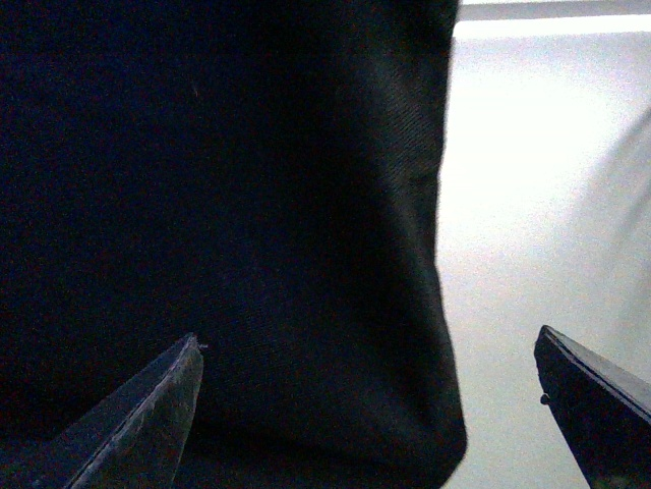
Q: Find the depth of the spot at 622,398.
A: 7.4 centimeters
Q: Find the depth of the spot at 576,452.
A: 8.6 centimeters
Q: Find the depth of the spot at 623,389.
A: 7.5 centimeters
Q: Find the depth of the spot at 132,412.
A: 7.3 centimeters
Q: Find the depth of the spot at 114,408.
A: 7.4 centimeters
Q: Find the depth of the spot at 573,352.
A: 8.8 centimeters
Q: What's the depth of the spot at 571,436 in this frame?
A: 8.8 centimeters
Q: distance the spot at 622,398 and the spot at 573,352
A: 1.5 centimeters
